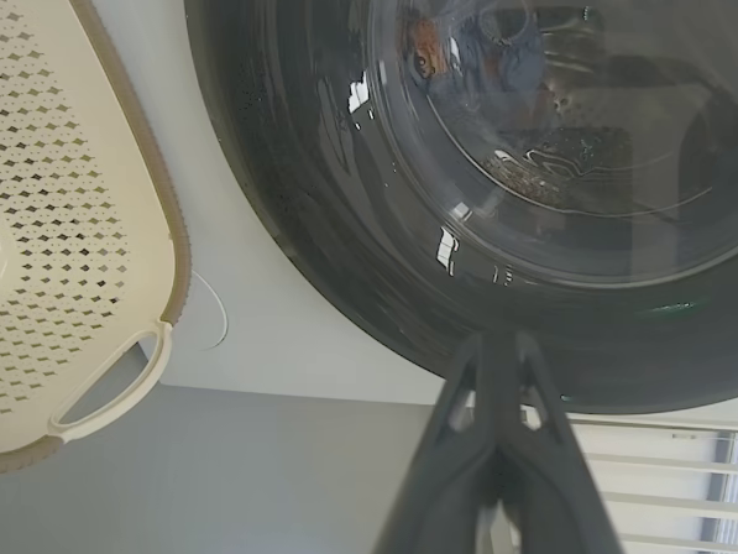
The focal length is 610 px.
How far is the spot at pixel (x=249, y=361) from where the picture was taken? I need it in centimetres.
57.9
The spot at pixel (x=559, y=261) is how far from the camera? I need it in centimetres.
39.6
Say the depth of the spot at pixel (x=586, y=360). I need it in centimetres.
39.7
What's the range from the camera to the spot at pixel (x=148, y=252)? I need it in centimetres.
49.3
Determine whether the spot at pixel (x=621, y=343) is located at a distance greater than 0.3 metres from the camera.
yes
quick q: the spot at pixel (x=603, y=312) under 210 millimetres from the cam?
no
